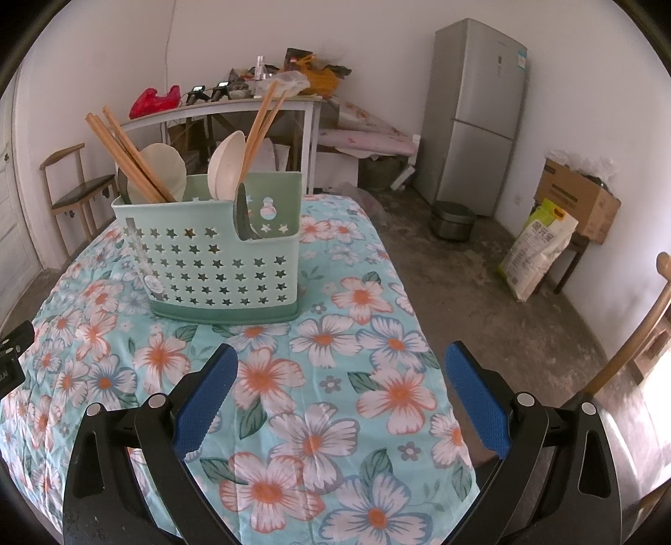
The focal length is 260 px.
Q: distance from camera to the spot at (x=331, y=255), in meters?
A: 0.348 m
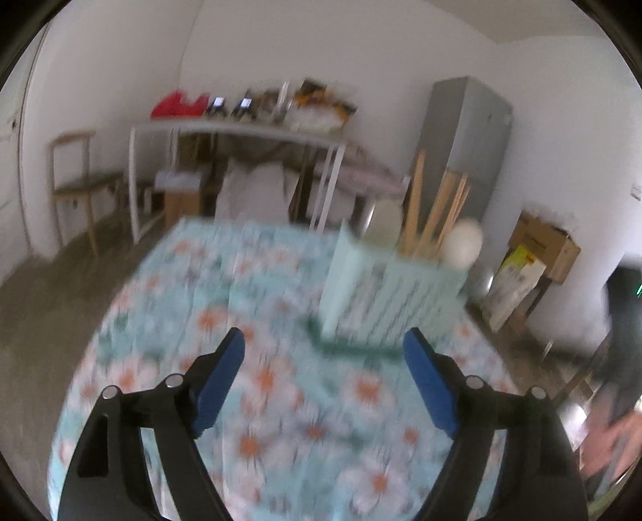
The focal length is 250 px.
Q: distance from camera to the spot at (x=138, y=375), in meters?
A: 0.168 m
